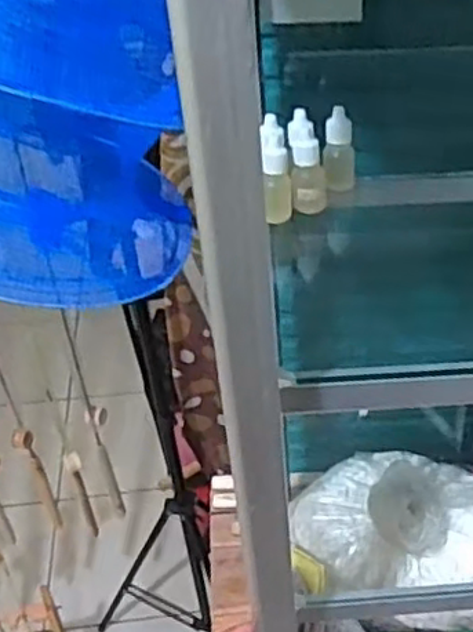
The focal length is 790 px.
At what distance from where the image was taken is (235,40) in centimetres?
30.7

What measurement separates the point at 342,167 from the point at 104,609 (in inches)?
54.15

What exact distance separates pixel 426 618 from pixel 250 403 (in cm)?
39.3

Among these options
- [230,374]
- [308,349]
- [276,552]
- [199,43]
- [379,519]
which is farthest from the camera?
[308,349]

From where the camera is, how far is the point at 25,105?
0.652m

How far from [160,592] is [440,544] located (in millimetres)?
1164

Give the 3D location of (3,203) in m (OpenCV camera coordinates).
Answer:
(-0.171, -0.079, 0.645)

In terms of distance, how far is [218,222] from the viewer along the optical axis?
0.347 metres

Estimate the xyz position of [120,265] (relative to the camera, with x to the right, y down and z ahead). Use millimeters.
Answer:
(-93, -38, 691)

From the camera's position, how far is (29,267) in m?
0.635

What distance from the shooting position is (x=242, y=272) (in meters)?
0.360

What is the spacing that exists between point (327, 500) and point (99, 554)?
1.243 meters

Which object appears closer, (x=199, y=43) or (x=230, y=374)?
(x=199, y=43)

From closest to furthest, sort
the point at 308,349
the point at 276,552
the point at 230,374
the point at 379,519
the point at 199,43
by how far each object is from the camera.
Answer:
the point at 199,43, the point at 230,374, the point at 276,552, the point at 379,519, the point at 308,349

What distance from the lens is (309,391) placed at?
0.437 meters

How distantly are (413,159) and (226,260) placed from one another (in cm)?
63.7

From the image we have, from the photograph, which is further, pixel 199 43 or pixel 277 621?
pixel 277 621

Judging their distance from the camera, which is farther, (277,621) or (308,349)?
(308,349)

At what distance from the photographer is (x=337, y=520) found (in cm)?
72.7

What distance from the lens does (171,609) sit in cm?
170.9

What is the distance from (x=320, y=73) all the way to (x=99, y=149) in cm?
30.3

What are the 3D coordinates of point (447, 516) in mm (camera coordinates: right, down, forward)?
(195, 185, 696)

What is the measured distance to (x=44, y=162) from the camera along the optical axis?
0.665 m
